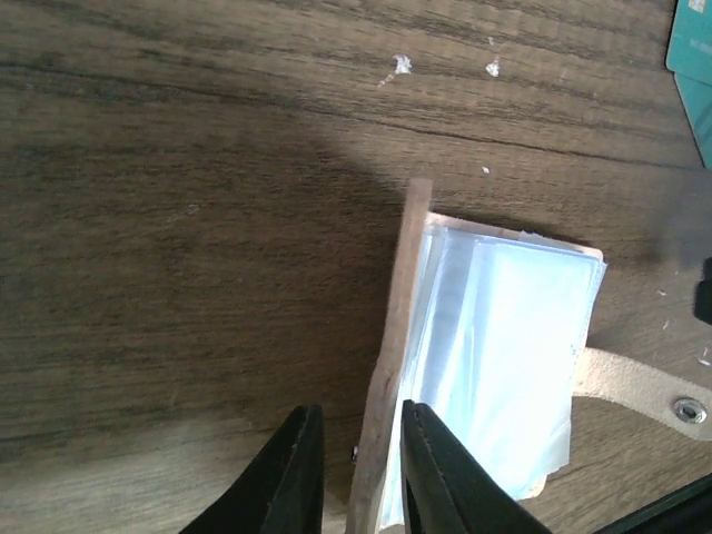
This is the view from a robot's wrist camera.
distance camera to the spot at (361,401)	13.4 centimetres
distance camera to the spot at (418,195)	12.9 centimetres
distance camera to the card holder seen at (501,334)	13.4 centimetres
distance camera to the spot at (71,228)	9.1 centimetres
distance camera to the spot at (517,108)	14.1 centimetres
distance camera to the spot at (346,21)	11.0 centimetres
